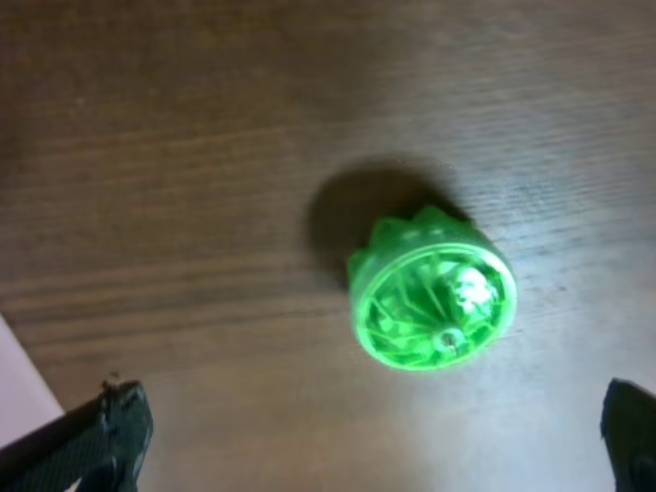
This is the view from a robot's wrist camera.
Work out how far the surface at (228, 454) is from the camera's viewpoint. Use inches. 7.8 in
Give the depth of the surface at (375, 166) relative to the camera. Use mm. 134 mm
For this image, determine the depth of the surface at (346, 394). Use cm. 18.6 cm
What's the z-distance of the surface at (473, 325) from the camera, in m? 0.138 m
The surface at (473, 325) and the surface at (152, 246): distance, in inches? 4.1 in
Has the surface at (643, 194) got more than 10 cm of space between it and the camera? yes
